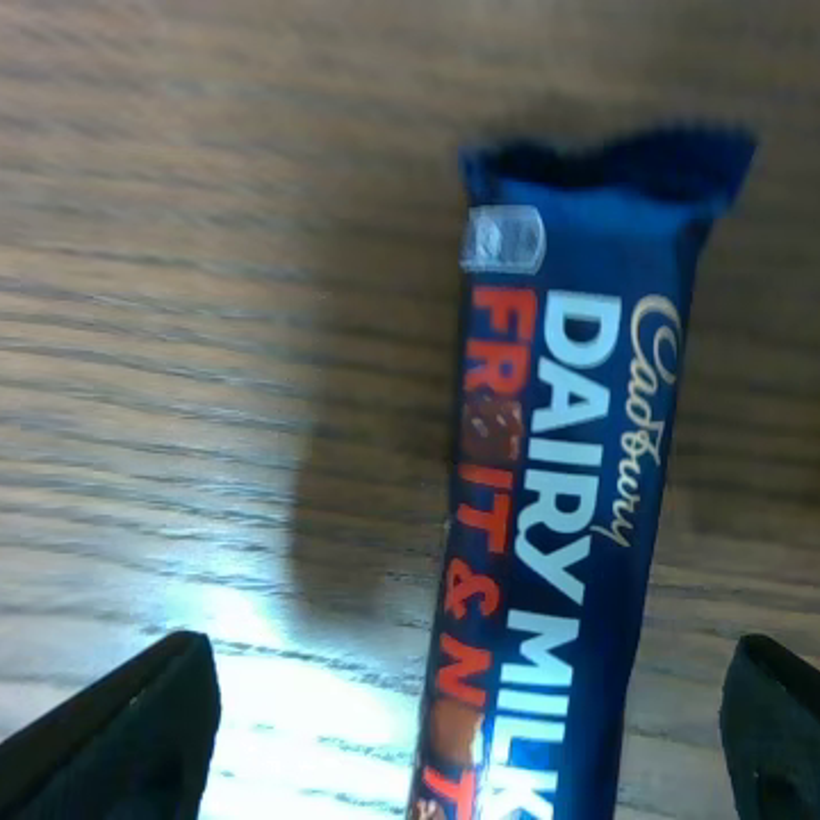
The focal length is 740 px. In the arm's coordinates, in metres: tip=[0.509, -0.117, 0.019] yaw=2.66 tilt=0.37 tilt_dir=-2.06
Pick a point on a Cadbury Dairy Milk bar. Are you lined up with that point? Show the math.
Cadbury Dairy Milk bar: pixel (591, 219)
Spot straight below the gripper: (457, 663)
Offset right in the image ~ 0.017 m
Offset up in the image ~ 0.058 m
Image right, in the arm's axes = (cos(yaw), sin(yaw)) = (cos(2.66), sin(2.66)) = (-0.886, 0.463)
Image up, in the arm's axes = (-sin(yaw), cos(yaw)) = (-0.463, -0.886)
Move = offset right * image right + offset up * image up = 0.017 * (-0.886, 0.463) + 0.058 * (-0.463, -0.886) = (-0.042, -0.044) m
New position = tip + move = (0.509, -0.117) + (-0.042, -0.044) = (0.467, -0.161) m
Distance to move = sqrt((-0.042)**2 + (-0.044)**2) = 0.061 m
Lined up (within 0.02 m)? 0.061 >= 0.02, so no
